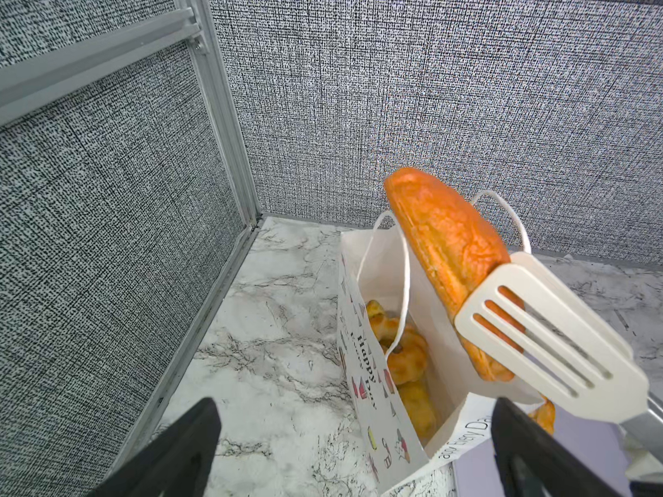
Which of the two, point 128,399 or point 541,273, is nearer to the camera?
point 541,273

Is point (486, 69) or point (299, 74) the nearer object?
point (486, 69)

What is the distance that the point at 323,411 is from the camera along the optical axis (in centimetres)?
44.0

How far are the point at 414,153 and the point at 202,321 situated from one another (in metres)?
0.563

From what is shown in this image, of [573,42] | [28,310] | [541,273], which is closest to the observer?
[541,273]

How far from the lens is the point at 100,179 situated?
0.393 m

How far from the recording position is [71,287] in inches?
14.68

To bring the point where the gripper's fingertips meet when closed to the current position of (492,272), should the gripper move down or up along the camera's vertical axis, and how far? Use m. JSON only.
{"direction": "up", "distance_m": 0.040}

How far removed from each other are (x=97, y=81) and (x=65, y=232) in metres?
0.180

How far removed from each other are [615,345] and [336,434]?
1.255 ft

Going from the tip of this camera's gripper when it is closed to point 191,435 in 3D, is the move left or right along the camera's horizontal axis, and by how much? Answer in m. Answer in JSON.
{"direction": "left", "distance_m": 0.046}

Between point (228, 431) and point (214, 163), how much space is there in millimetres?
484

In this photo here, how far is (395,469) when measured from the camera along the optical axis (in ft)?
0.861

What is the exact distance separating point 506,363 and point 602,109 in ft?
1.875

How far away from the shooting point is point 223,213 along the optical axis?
0.684 m

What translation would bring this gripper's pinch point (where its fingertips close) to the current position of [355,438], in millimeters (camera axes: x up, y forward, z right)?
(-218, 321, 31)

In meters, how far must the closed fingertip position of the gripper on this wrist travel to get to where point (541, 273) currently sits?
0.132

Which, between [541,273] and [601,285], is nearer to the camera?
[541,273]

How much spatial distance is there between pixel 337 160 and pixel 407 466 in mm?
555

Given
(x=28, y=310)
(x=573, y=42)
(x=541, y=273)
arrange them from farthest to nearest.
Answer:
(x=573, y=42)
(x=28, y=310)
(x=541, y=273)

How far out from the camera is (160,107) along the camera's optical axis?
47.1 cm

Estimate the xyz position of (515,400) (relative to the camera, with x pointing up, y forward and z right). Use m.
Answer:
(-0.116, 0.211, 0.150)

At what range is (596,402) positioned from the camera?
0.132m

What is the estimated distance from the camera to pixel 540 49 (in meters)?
0.430

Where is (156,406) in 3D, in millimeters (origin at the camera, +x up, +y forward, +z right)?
(-257, 499, -301)

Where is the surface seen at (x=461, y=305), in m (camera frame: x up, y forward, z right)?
(-0.033, 0.162, 0.080)

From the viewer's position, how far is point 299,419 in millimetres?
434
